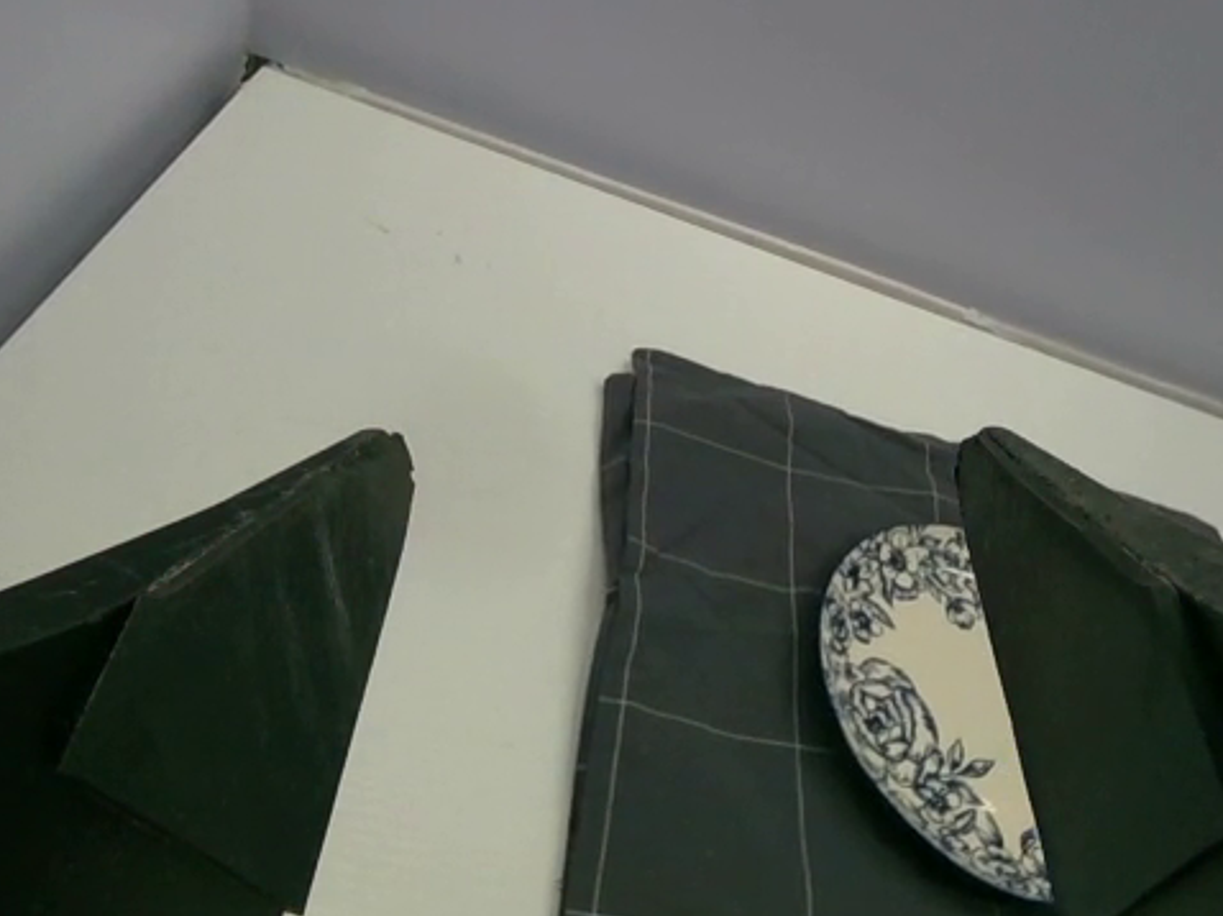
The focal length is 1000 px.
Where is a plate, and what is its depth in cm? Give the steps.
Location: (907, 656)
Opposite edges: (877, 535), (959, 866)
Size in the image = sqrt((959 - 877)^2 + (866 - 535)^2) = 341 px
Physical size: about 18.1 cm
Depth = focal length * physical size / size in the image = 1000 * 18.1 / 341 = 53.1 cm
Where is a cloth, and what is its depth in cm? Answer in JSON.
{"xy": [725, 814], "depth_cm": 44.6}
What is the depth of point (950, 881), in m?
0.466
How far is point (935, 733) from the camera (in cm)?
51.7
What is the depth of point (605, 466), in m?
0.568
